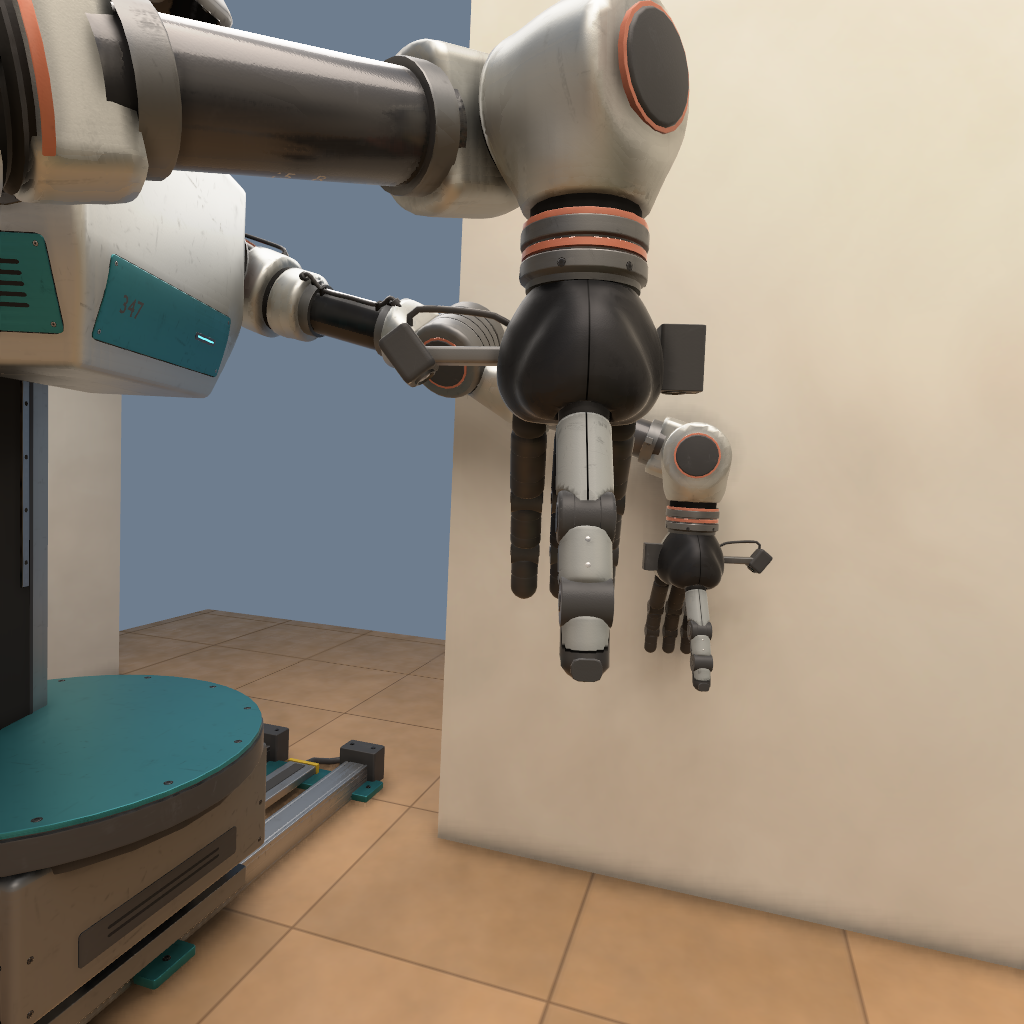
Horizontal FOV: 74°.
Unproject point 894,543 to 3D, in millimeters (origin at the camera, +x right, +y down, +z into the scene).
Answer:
(464, 38, 829)

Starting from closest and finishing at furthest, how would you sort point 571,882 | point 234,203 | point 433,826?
point 234,203, point 571,882, point 433,826

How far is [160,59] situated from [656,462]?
27.03 inches

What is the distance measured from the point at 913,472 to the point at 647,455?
1.038 feet

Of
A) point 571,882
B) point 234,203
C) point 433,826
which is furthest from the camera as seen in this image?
point 433,826

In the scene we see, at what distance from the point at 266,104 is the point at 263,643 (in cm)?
201.2

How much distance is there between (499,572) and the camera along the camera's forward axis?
0.99 meters

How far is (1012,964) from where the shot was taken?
0.81m

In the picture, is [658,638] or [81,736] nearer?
[81,736]

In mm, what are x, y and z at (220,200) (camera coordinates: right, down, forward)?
(-343, -367, 805)

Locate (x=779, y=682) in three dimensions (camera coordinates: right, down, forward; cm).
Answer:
(34.3, 21.9, 87.7)

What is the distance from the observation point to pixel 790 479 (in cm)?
86.1

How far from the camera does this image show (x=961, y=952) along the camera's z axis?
0.83 meters

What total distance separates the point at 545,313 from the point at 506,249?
723mm

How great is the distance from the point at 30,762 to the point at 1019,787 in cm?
108.2

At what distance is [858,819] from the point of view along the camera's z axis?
0.86m

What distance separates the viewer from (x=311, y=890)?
35.26 inches

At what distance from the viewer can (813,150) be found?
83.6 centimetres

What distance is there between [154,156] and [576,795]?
92.4 cm

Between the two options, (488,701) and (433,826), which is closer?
(488,701)

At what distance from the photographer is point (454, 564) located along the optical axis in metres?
1.01

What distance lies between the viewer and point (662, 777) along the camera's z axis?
928 millimetres

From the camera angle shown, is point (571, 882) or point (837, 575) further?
point (571, 882)
